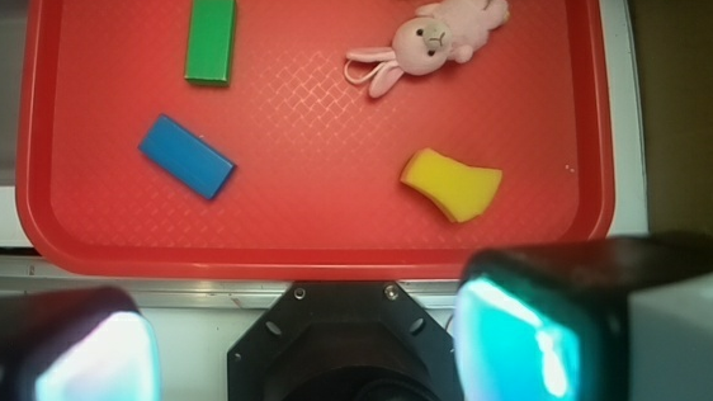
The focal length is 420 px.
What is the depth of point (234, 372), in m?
0.266
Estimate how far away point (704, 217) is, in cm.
25.2
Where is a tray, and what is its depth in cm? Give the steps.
Pixel: (306, 248)
Endpoints: (24, 69), (604, 69)
Size in pixels = 604 - 24 = 580 px
True size ≈ 40.0 cm
Distance = focal length · true size / size in pixels = 420 · 40.0 / 580 = 29.0 cm
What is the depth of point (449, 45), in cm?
26.1
